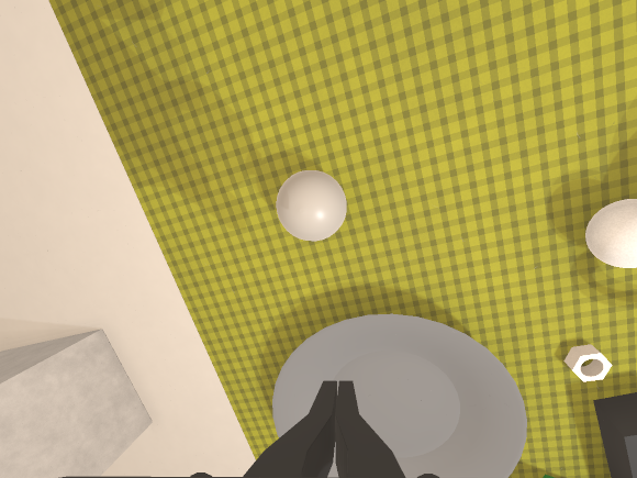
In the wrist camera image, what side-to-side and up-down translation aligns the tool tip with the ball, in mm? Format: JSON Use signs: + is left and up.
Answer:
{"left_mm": 17, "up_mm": 72}
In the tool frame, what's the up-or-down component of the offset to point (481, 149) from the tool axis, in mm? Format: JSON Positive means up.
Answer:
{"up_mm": 106}
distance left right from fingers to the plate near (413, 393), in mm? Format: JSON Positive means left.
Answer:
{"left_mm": -48}
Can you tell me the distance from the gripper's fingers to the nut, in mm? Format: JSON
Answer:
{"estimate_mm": 184}
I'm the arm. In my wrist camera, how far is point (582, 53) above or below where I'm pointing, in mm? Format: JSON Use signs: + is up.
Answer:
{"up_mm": 148}
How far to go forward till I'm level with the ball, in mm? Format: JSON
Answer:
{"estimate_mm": 56}
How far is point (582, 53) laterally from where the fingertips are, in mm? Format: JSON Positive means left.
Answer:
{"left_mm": -119}
